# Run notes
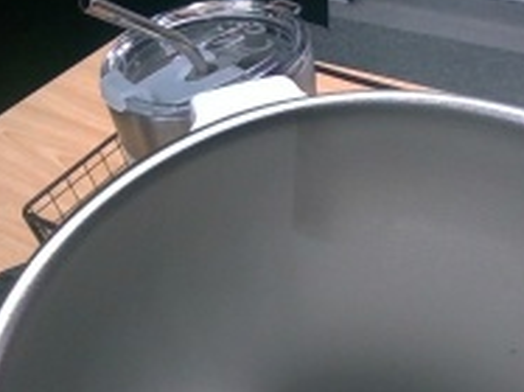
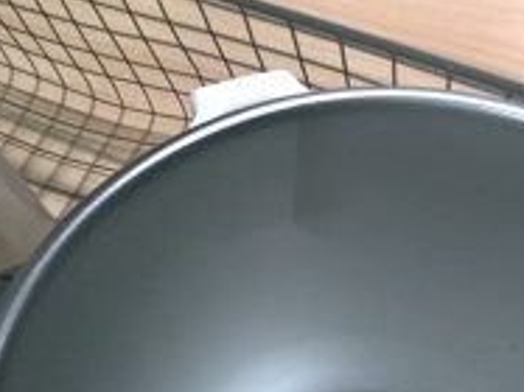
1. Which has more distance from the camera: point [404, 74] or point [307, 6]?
Point [307, 6]
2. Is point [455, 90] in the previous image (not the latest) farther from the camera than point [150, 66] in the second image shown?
Yes
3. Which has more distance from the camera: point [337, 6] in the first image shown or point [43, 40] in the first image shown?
Point [337, 6] in the first image shown
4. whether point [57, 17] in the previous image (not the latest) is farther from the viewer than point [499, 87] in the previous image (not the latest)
No
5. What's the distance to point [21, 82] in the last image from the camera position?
Approx. 0.26 m
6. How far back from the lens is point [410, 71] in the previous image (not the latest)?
Approx. 1.71 m
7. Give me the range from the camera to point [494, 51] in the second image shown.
Approx. 0.24 m
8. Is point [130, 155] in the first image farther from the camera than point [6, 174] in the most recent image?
Yes
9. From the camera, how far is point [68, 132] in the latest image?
Approx. 0.24 m
